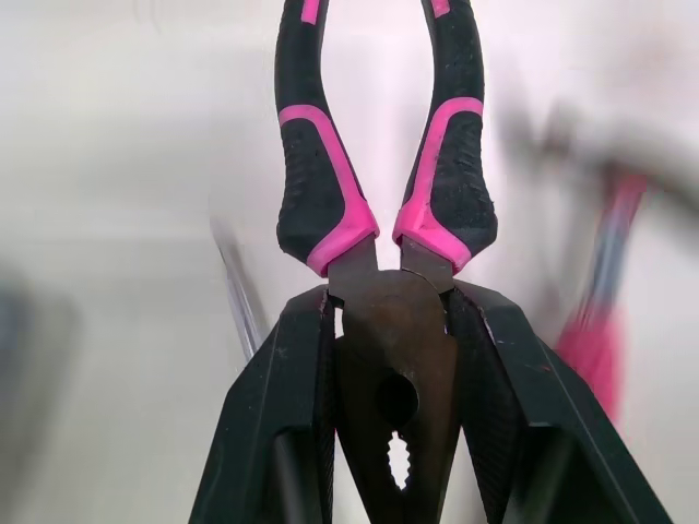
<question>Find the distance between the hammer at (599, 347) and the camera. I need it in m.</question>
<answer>0.152</answer>
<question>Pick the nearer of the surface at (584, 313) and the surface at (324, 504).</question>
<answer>surface at (324, 504)</answer>
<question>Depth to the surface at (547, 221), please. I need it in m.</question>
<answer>0.178</answer>
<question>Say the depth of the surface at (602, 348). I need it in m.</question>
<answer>0.152</answer>
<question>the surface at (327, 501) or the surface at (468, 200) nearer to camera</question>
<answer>surface at (327, 501)</answer>
